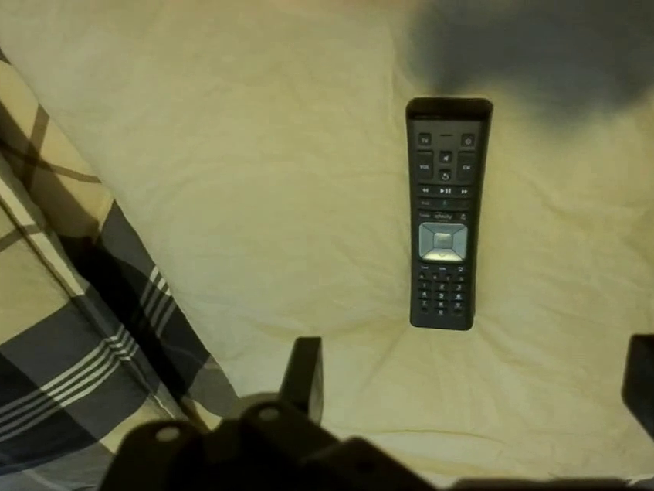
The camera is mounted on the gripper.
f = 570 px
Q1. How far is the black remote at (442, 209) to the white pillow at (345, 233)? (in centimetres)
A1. ~8.3cm.

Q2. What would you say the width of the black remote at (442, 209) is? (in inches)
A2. ~1.7in.

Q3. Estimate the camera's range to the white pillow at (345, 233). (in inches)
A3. ~16.4in.

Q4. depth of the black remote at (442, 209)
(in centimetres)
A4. ~36.5cm.

